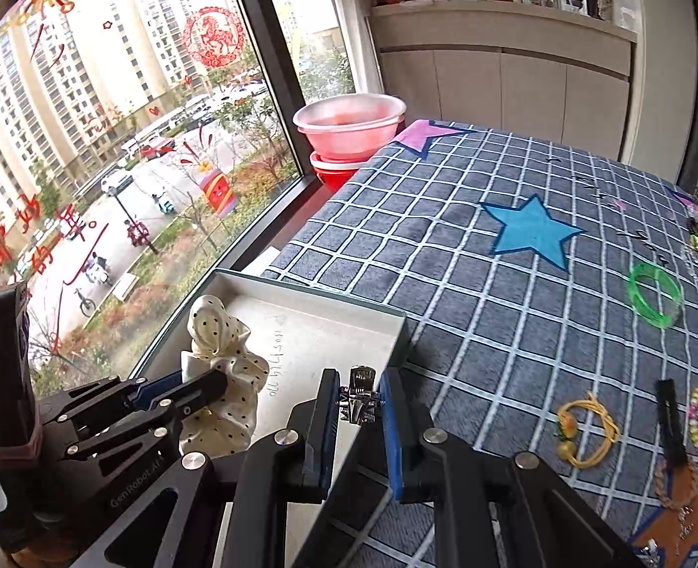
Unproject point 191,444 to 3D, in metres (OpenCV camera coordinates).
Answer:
(-0.102, 0.101, 0.157)

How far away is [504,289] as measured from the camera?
0.248m

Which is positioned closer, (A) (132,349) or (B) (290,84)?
(A) (132,349)

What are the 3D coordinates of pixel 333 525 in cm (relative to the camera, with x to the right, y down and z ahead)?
(-1.1, 15.9, 15.5)

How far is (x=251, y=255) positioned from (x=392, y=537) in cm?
101.3

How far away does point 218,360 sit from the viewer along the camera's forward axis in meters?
0.181

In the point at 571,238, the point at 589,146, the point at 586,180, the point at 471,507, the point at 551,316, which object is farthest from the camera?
the point at 589,146

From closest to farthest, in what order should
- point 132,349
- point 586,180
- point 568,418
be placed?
point 568,418, point 586,180, point 132,349

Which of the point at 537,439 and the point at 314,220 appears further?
the point at 314,220

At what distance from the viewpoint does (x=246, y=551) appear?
0.117ft

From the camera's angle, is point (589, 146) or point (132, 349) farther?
point (589, 146)

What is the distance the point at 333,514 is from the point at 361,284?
200mm

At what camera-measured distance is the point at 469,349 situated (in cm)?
22.0

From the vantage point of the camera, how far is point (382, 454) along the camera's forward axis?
0.602 feet

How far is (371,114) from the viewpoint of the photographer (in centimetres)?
107.1

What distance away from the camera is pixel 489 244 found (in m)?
0.288

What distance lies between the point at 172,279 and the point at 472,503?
3.341ft

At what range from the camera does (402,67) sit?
1119mm

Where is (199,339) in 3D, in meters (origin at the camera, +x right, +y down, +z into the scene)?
(-0.097, 0.035, 0.178)

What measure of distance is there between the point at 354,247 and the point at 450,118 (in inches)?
49.48

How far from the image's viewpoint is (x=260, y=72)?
35.96 inches

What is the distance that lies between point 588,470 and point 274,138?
4.190 ft

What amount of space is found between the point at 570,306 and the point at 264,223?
1.059 m
